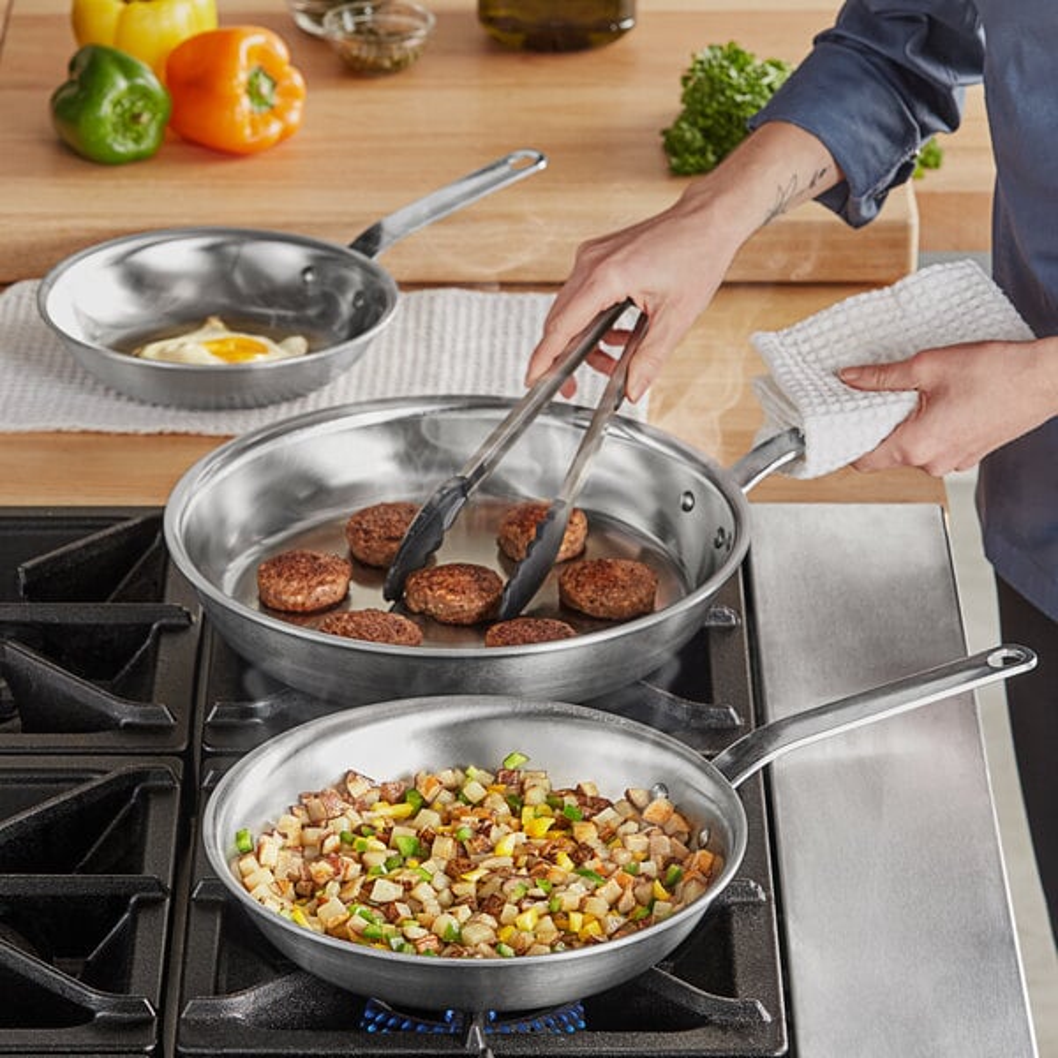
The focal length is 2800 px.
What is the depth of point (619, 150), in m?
1.881
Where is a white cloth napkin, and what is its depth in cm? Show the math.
Pixel: (870, 342)
Edge pixels: (757, 438), (990, 279)
Apparent size = sqrt((990 - 757)**2 + (438 - 279)**2) = 282 px
Real size ~ 14.2 cm
Depth = focal length * real size / apparent size = 2800 * 14.2 / 282 = 141.0 cm
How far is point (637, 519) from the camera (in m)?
1.450
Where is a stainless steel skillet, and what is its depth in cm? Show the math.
Pixel: (563, 759)
Edge pixels: (224, 879), (1028, 667)
Apparent size = sqrt((1028 - 224)**2 + (879 - 667)**2) = 831 px
Real size ~ 36.1 cm
Depth = focal length * real size / apparent size = 2800 * 36.1 / 831 = 121.6 cm
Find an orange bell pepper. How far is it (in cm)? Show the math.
Pixel: (235, 89)
Edge pixels: (166, 73), (304, 106)
Apparent size = sqrt((304 - 166)**2 + (106 - 73)**2) = 142 px
Real size ~ 9.4 cm
Depth = focal length * real size / apparent size = 2800 * 9.4 / 142 = 185.4 cm
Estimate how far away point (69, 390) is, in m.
1.641
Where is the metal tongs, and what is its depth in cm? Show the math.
Pixel: (496, 448)
Edge pixels: (394, 600), (640, 314)
Apparent size = sqrt((640 - 394)**2 + (600 - 314)**2) = 377 px
Real size ~ 18.7 cm
Depth = focal length * real size / apparent size = 2800 * 18.7 / 377 = 138.9 cm
